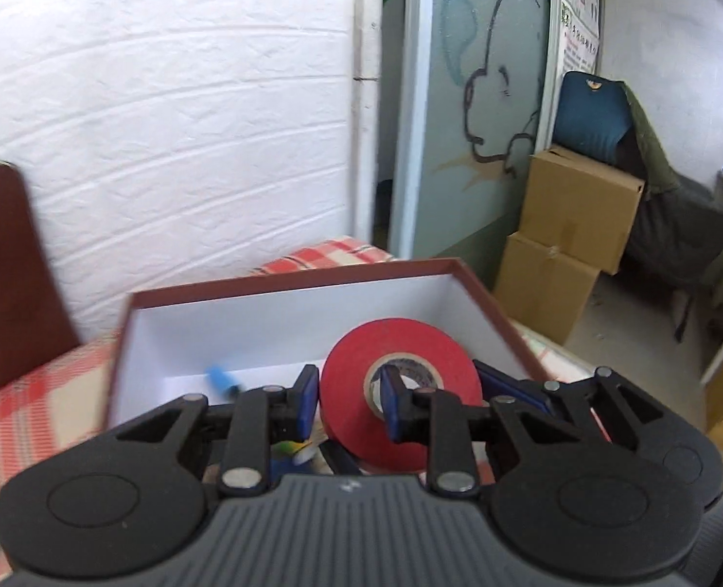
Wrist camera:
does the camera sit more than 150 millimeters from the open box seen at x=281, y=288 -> Yes
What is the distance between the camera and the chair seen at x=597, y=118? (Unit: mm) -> It's about 928 millimeters away.
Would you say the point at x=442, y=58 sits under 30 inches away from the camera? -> Yes
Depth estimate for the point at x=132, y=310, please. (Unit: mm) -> The camera is 225 millimeters from the point at x=132, y=310.
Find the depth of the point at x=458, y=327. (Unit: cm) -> 30.3 centimeters.
